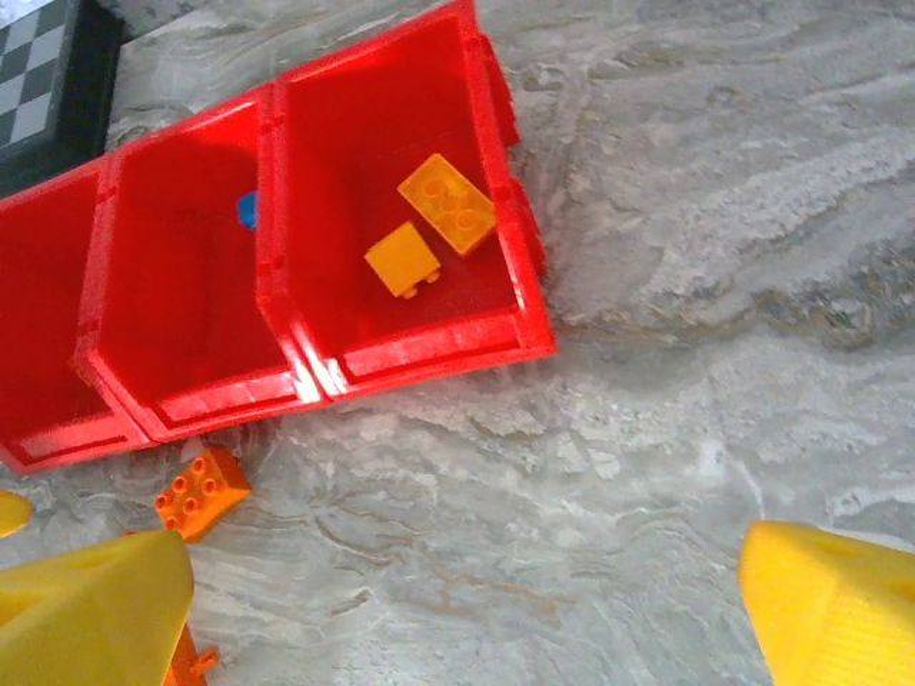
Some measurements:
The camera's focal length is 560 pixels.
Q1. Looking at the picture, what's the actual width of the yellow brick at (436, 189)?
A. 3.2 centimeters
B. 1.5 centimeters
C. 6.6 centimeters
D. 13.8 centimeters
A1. A. 3.2 centimeters

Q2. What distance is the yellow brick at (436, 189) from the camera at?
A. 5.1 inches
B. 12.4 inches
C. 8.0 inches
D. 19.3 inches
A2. B. 12.4 inches

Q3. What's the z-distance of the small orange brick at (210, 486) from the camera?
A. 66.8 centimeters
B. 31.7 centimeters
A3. B. 31.7 centimeters

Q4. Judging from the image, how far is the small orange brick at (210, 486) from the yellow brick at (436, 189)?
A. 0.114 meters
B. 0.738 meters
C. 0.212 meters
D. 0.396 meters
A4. C. 0.212 meters

